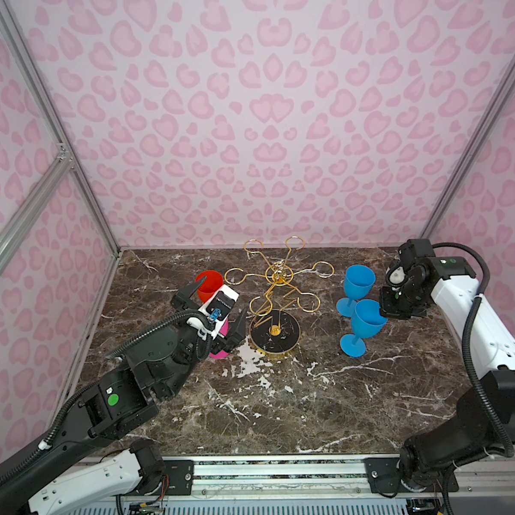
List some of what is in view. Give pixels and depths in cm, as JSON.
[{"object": "gold wire glass rack", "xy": [273, 330], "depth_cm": 96.7}]
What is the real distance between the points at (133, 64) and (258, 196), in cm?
50.6
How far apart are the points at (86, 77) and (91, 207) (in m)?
0.40
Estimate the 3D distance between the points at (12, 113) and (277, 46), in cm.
65.1
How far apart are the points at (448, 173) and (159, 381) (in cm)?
107.2
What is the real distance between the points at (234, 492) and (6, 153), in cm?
94.0
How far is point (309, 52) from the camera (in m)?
0.79
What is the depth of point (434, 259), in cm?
59.0
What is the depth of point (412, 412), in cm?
84.6
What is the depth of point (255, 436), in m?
0.81
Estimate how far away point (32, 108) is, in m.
0.82
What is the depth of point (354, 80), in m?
0.84
